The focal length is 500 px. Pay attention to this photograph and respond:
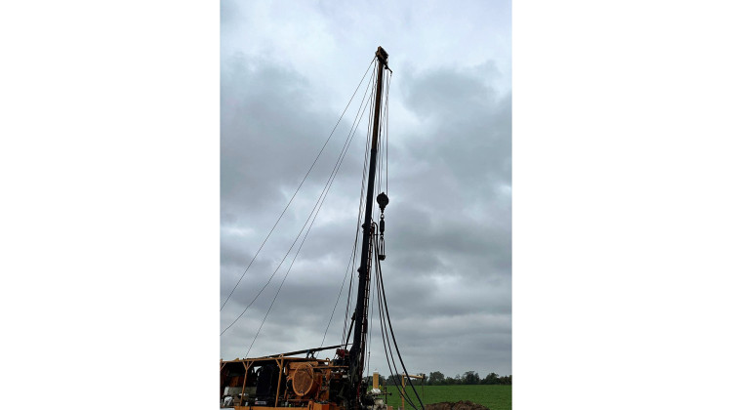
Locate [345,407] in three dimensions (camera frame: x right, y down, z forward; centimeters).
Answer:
(-65, 654, 1630)

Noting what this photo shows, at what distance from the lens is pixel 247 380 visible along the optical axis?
17.7 meters

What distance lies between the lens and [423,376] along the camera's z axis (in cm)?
1803

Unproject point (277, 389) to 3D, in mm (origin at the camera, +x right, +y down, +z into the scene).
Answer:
(-2835, 5905, 16203)

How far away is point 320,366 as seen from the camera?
1648cm

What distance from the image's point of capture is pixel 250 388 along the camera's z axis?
17.7m

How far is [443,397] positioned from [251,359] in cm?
5005

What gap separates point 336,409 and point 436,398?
47.4 meters

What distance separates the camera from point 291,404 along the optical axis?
52.0 ft

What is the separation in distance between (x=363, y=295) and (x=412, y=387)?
11.8 ft

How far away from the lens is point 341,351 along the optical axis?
17.7 meters

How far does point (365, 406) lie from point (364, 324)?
274 cm

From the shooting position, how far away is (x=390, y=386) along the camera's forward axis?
59.1ft

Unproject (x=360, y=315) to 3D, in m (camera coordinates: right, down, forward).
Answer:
(-0.19, 4.00, 18.25)

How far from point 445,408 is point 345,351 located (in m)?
17.7

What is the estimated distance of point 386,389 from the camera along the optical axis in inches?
696

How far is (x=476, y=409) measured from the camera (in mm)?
31062
